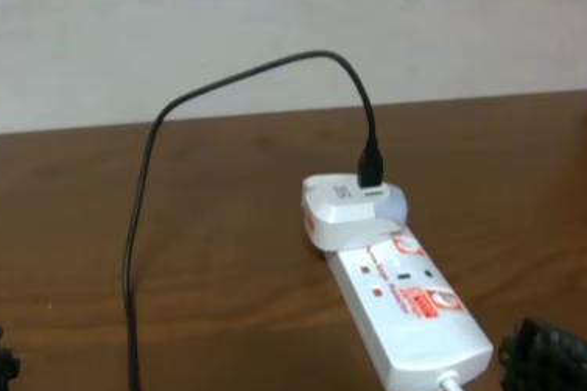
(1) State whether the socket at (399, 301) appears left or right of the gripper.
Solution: Right.
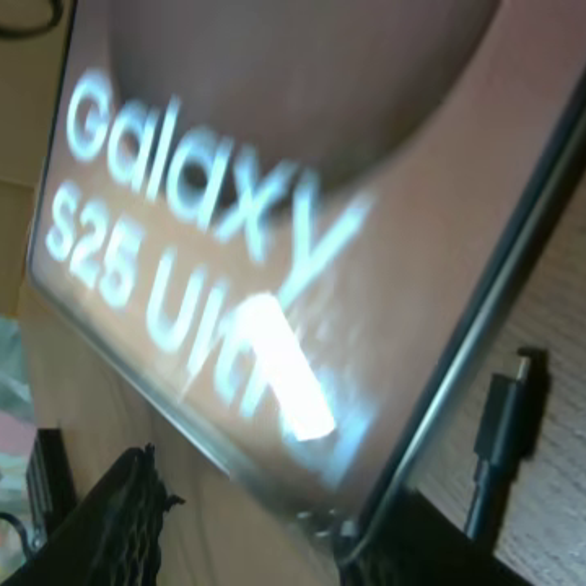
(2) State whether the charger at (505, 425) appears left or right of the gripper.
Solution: Right.
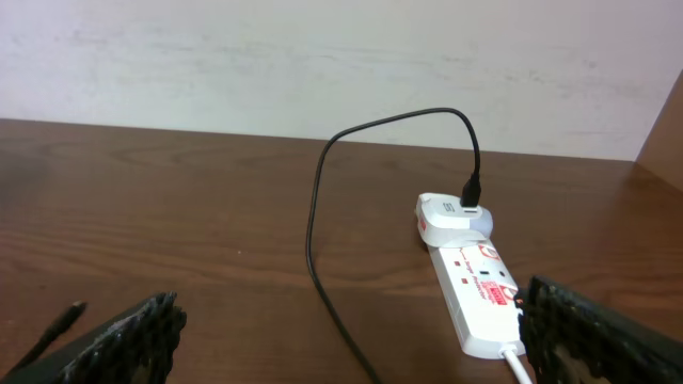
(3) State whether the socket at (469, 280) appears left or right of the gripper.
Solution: Right.
